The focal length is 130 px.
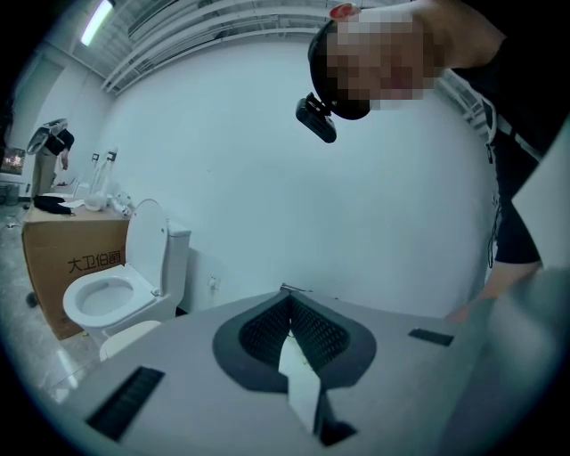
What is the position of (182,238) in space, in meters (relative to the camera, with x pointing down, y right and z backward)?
(0.053, -0.491, -0.532)

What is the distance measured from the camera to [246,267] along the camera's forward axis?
65.7 centimetres

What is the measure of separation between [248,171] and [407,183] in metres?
0.86

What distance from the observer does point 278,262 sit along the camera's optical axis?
63.9 centimetres

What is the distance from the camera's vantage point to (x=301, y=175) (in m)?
0.62

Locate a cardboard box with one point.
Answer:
[72,263]

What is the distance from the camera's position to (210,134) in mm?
664

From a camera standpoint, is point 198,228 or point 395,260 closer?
point 395,260

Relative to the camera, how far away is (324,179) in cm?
61.3

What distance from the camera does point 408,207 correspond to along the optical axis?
1.880 ft

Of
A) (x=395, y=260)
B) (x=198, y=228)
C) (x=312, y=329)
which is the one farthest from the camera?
(x=198, y=228)

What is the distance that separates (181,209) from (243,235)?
0.45 m

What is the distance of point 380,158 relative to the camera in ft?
1.91

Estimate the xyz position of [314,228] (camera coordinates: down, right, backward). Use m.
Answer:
(0.007, 0.127, -0.619)

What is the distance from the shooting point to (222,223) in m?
0.67

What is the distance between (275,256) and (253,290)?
22.8 centimetres

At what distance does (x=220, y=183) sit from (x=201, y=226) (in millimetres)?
260

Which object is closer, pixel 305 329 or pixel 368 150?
pixel 305 329
